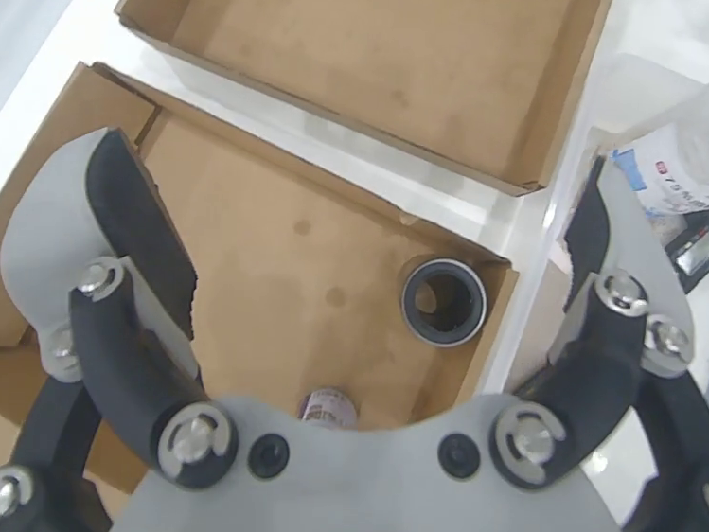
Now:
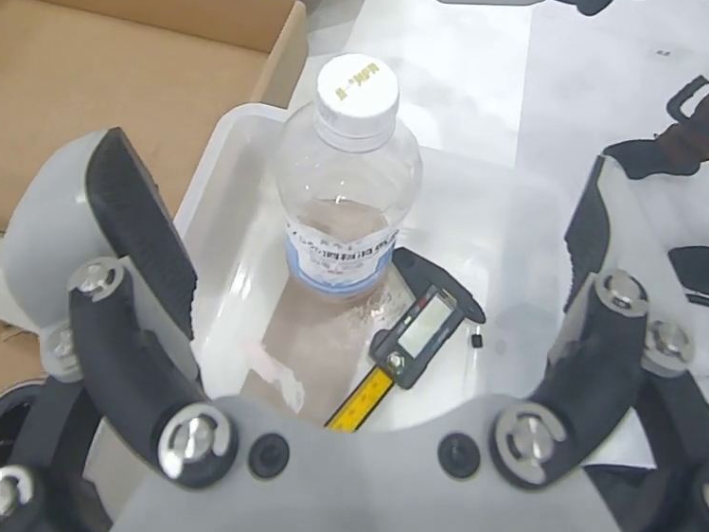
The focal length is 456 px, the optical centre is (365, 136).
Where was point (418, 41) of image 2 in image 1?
out of view
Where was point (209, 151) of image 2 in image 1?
[590, 94]
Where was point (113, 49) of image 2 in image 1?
out of view
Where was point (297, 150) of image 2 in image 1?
out of view
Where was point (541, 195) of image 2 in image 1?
out of view
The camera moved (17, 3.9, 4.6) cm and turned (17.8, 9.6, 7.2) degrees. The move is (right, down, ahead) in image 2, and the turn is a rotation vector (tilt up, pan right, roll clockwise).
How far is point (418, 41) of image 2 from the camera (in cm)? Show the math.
In image 1: out of view, so can't triangulate
Depth by eye ≈ 42.0 cm
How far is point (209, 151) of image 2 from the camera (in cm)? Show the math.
In image 1: (590, 94)
Lens distortion: small
Without the rotation = (590, 94) rotated by (-17.8, -9.6, -7.2) degrees = (505, 213)
Disparity in x = 505 - 209 = 296 px
Pixels from centre = 505 - 365 = 140 px
Depth = (focal length × move right - pixels from centre × move ahead) / disparity = (456 × 17 - 140 × 4.6) / 296 = (7752 - 644) / 296 = 7108 / 296 = 24.0 cm
